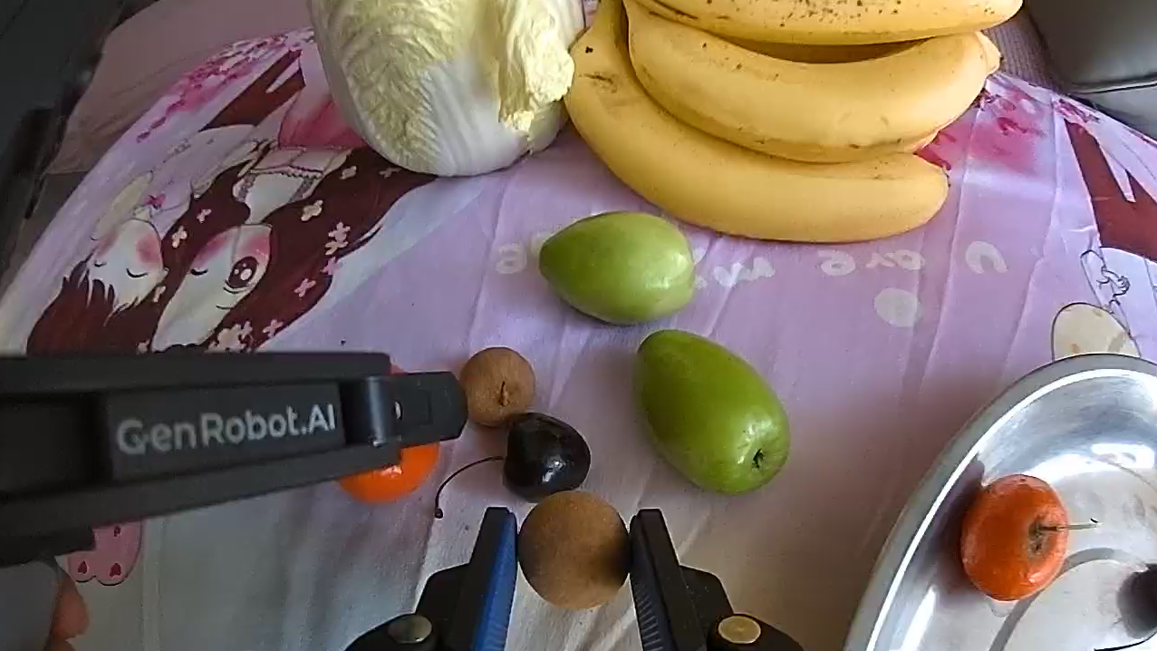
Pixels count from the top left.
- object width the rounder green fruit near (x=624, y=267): 0.05 m
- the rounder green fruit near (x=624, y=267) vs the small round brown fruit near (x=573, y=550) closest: The small round brown fruit
